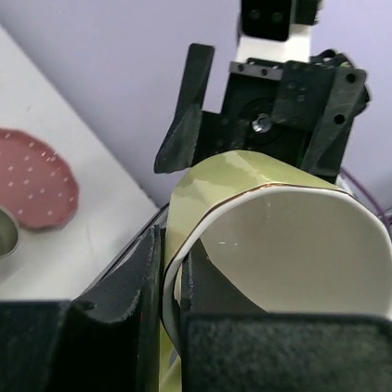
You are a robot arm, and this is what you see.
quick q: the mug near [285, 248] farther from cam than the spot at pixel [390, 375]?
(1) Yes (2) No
1
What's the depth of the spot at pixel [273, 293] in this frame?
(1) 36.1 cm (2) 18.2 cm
2
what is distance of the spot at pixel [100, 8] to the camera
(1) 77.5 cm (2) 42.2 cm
1
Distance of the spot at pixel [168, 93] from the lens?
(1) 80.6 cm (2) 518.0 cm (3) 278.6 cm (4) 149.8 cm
1
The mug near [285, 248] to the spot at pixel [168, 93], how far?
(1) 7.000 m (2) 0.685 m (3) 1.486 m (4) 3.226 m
2
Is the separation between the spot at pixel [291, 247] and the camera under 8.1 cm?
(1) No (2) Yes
1
